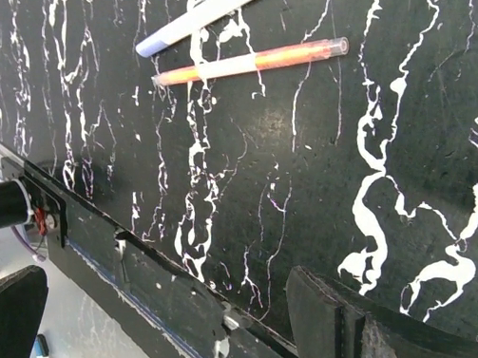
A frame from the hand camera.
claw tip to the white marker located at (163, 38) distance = 0.211m
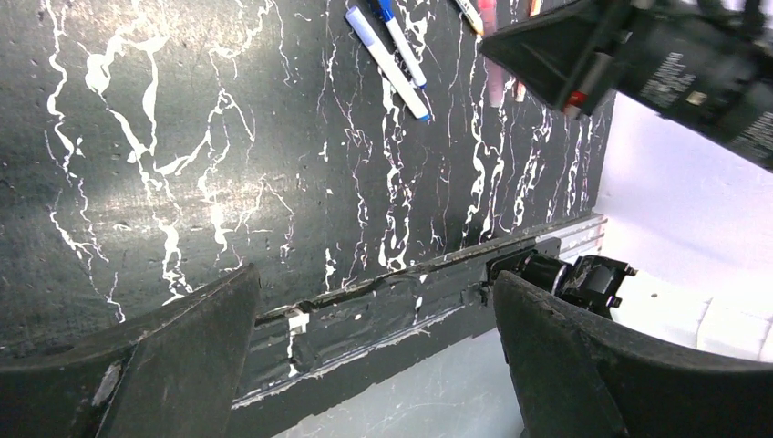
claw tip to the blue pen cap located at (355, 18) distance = 0.245m
